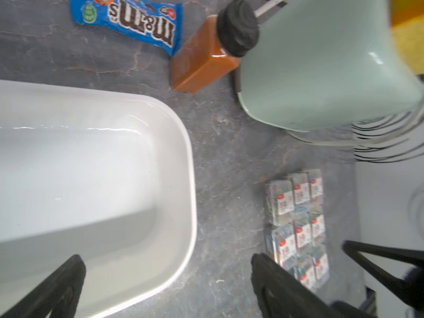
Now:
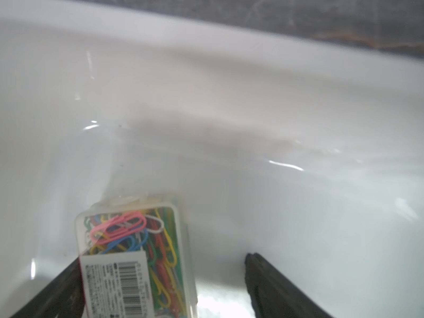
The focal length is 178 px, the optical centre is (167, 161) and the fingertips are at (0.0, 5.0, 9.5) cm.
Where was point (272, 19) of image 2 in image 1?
[41, 60]
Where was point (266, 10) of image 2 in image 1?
[35, 55]
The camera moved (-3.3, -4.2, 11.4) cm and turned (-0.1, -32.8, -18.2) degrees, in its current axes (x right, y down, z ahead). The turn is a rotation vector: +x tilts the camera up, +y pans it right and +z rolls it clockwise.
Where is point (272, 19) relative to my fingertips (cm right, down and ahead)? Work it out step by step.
In image 1: (41, 60)
Lens distortion: small
With the camera's turn undone = (41, 60) rotated by (0.1, 32.8, 18.2) degrees = (188, 60)
Disparity in x = 188 - 272 = -84 px
Pixels from centre = 188 - 167 = 21 px
Depth = (focal length * move right - pixels from centre * move ahead) / disparity = (178 * (-3.3) - 21 * 11.4) / (-84) = (-587.4 - 239.4) / (-84) = -826.8 / (-84) = 9.8 cm
Right of the camera ~ 5.8 cm
Down from the camera ~ -7.4 cm
Offset = (right, down, depth) - fingertips = (5.8, -7.4, 9.8) - (0.0, 5.0, 9.5) = (5.8, -12.4, 0.3) cm
Between the fingers? no
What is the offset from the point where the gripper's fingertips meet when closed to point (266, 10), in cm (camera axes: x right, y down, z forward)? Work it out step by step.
In image 1: (35, 55)
Lens distortion: small
With the camera's turn undone = (35, 55) rotated by (0.1, 32.8, 18.2) degrees = (185, 56)
Disparity in x = 185 - 266 = -81 px
Pixels from centre = 185 - 167 = 18 px
Depth = (focal length * move right - pixels from centre * move ahead) / disparity = (178 * (-3.3) - 18 * 11.4) / (-81) = (-587.4 - 205.2) / (-81) = -792.6 / (-81) = 9.8 cm
Right of the camera ~ 5.4 cm
Down from the camera ~ -7.8 cm
Offset = (right, down, depth) - fingertips = (5.4, -7.8, 9.8) - (0.0, 5.0, 9.5) = (5.4, -12.8, 0.3) cm
Between the fingers? no
